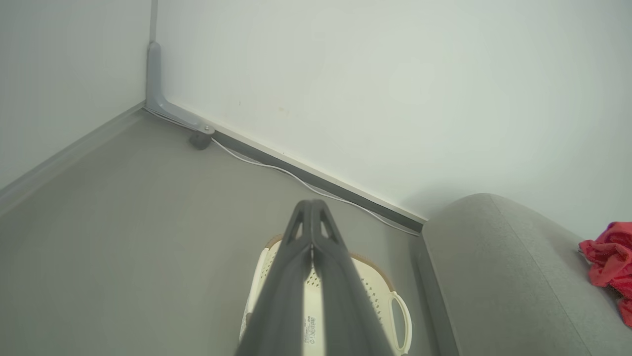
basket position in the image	(379, 291)
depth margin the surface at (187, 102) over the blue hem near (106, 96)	not in this picture
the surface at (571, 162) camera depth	71 cm
